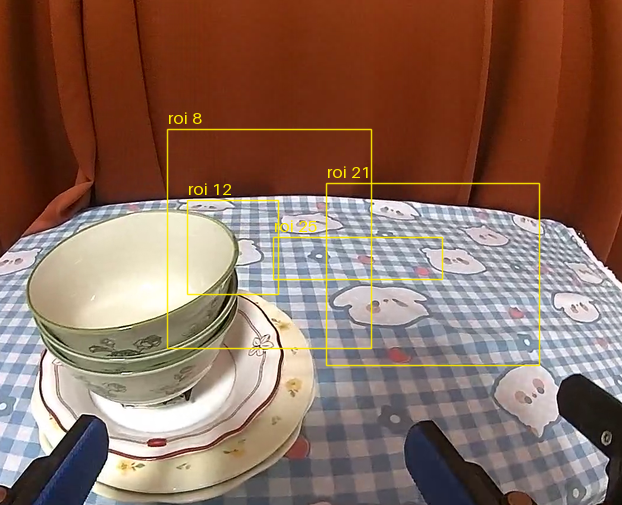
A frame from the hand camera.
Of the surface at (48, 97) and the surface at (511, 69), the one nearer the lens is the surface at (48, 97).
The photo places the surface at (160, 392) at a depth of 17.5 cm.
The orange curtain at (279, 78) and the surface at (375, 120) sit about 18.1 cm from each other.
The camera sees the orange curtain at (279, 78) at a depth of 56.0 cm.
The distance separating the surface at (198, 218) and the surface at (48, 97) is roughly 55.8 cm.
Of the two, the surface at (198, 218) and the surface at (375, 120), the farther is the surface at (375, 120).
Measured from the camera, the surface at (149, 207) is 59.9 cm away.
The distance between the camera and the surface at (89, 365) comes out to 14.9 cm.
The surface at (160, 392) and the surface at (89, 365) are 4.4 cm apart.
